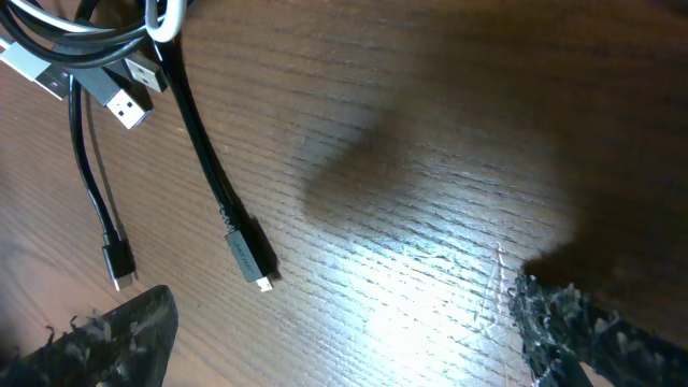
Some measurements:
<question>Identify whichever of point <658, 127> and point <353, 138> lies farther from the camera.</question>
<answer>point <353, 138></answer>
<question>So how far away from us is point <343, 275> in this picture? No need to be exact. Say it as you would aloud.</question>
<answer>five inches</answer>
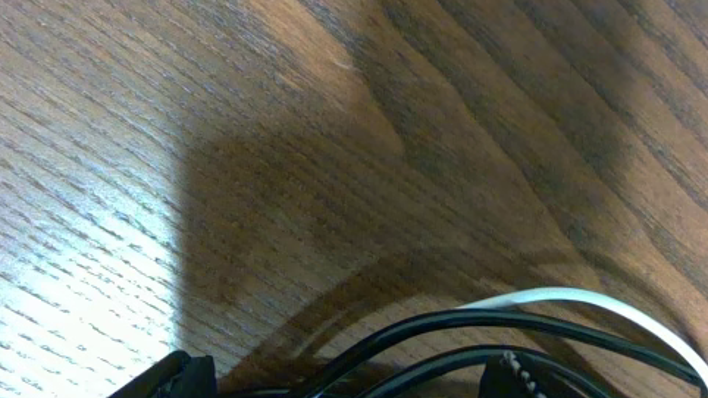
<question>So how far away from us is point <348, 40> in this picture? No need to be exact. Say it as you would aloud.</question>
<answer>four inches</answer>
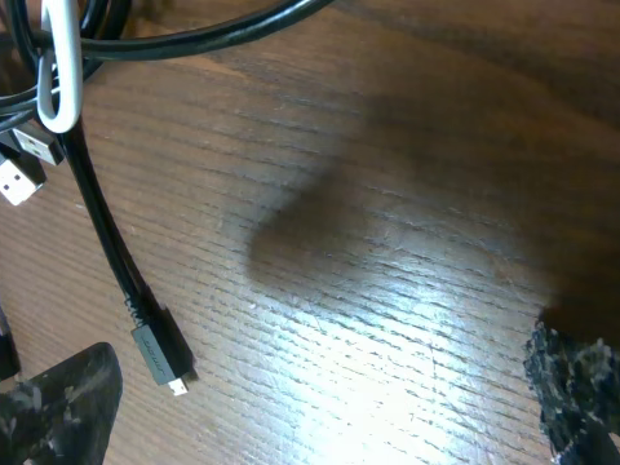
<question>So how far away from us is point <18, 118> in this picture? No need to be exact. Say it as you would aloud.</question>
<answer>five inches</answer>
